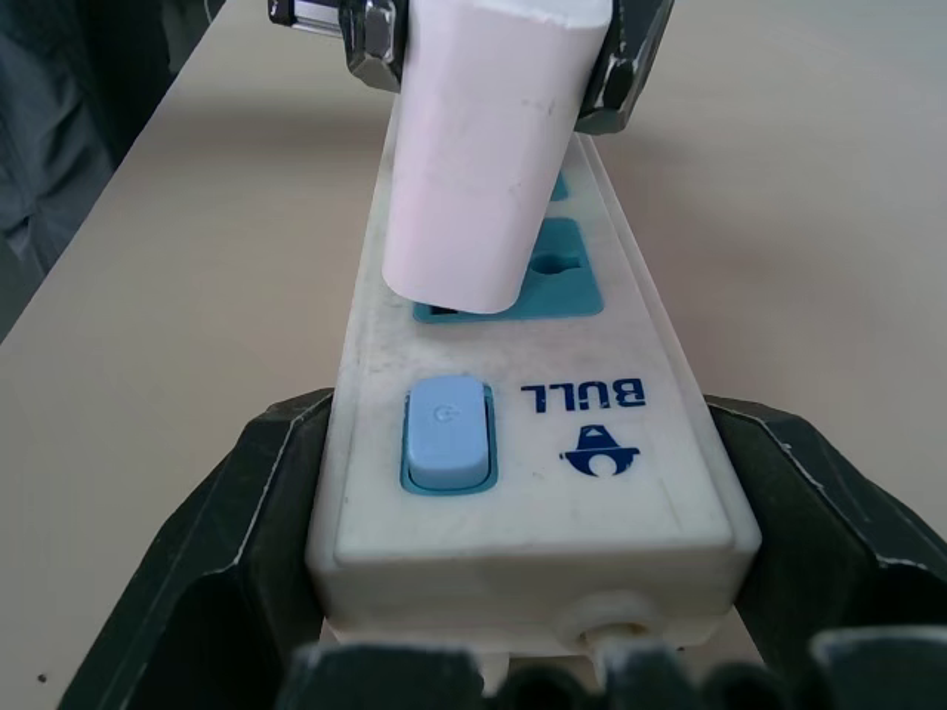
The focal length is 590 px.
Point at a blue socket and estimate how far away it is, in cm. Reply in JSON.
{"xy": [570, 293], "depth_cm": 10.1}
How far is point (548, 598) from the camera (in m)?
0.07
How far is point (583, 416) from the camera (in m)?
0.08
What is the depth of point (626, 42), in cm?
6.9
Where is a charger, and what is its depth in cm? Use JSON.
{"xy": [475, 163], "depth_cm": 7.6}
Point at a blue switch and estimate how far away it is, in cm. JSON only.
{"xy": [444, 432], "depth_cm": 7.7}
